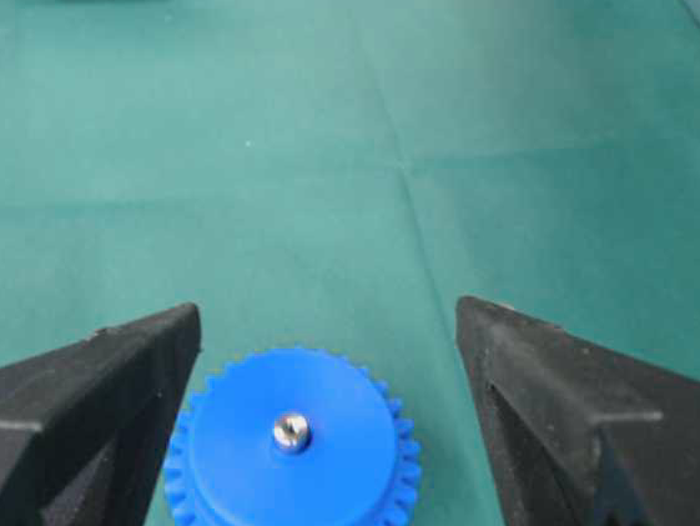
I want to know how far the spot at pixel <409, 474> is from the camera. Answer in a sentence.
The camera is separated from the spot at pixel <409, 474> by 28.3 cm.

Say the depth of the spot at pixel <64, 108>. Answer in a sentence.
The camera's distance to the spot at pixel <64, 108> comes out to 42.7 cm.

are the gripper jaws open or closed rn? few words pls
open

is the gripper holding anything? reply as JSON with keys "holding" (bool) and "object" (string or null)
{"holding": false, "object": null}

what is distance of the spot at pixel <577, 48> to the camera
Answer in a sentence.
In camera coordinates, the spot at pixel <577, 48> has a depth of 47.8 cm.

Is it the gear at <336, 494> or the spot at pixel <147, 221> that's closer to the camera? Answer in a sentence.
Measured from the camera, the closer of the gear at <336, 494> and the spot at pixel <147, 221> is the gear at <336, 494>.

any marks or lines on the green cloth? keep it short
crossing fold creases

